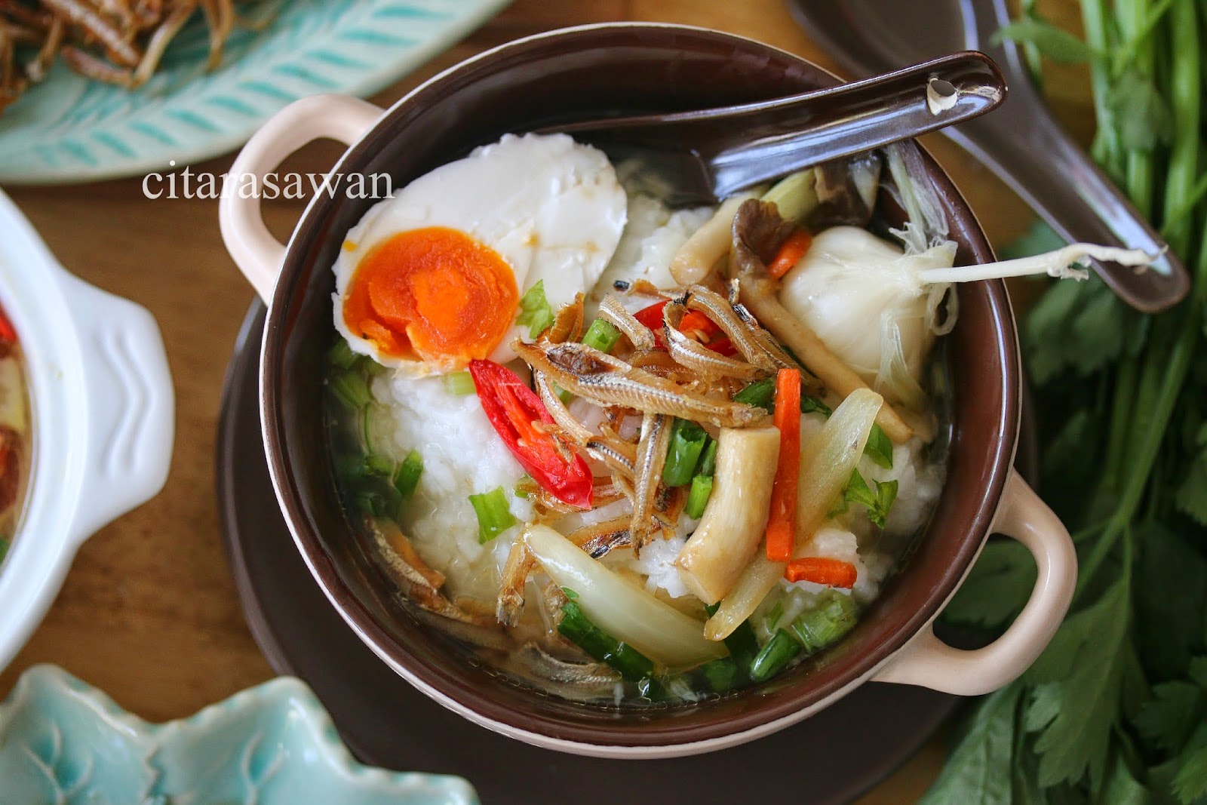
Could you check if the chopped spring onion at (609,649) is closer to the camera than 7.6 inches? no
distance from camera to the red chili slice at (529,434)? 10.2 inches
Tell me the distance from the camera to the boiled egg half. 10.6 inches
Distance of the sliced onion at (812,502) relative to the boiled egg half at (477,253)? 3.2 inches
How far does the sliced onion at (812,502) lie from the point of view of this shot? 9.8 inches
